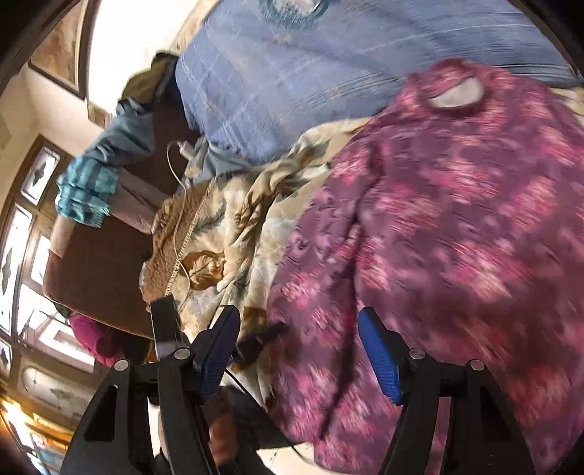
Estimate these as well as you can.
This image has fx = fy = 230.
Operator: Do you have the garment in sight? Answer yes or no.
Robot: Yes.
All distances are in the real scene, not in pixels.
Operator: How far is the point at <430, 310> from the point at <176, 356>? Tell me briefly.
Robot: It comes to 19cm.
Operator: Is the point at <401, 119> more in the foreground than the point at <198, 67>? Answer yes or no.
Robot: Yes.
